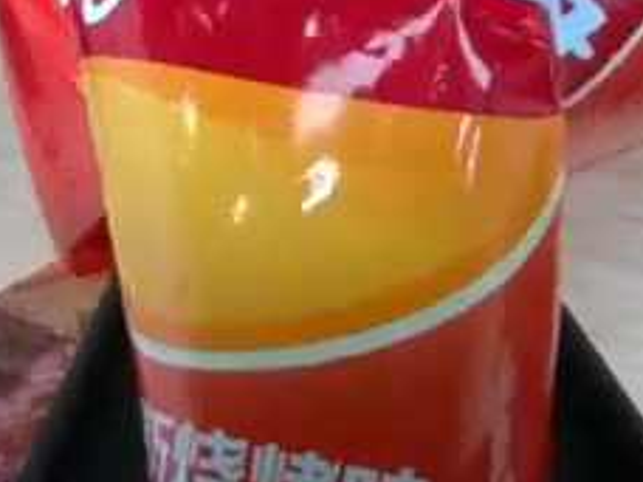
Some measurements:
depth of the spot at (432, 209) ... 65 millimetres
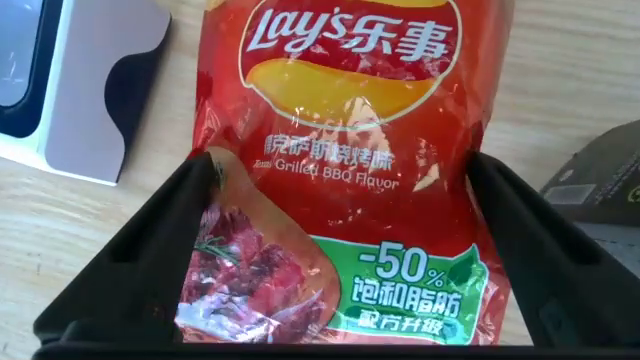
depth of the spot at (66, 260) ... 186 millimetres
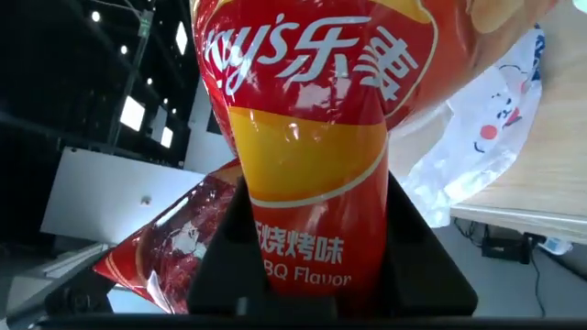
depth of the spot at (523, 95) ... 264 millimetres
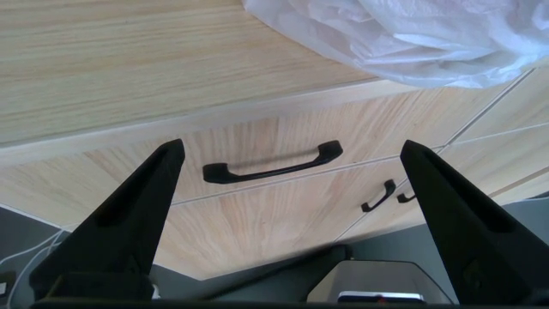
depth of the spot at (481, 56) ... 175 millimetres
